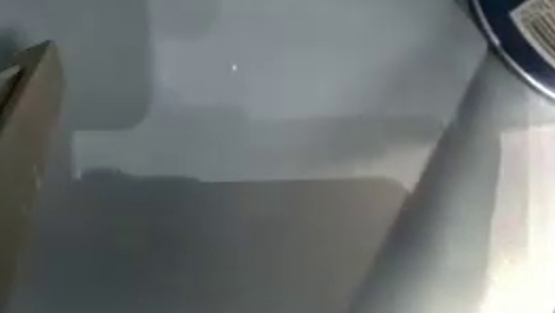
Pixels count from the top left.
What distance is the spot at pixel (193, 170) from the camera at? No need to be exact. 14 cm.
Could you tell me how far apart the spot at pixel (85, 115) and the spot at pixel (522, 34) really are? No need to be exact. 9 cm.
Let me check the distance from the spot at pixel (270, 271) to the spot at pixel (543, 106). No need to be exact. 7 cm.
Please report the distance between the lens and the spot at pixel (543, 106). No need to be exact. 16 cm.
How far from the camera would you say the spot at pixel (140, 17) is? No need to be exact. 15 cm.
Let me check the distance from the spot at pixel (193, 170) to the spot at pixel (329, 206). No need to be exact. 3 cm.
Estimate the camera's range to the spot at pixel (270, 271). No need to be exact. 14 cm.
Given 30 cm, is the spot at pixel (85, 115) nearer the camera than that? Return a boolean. True
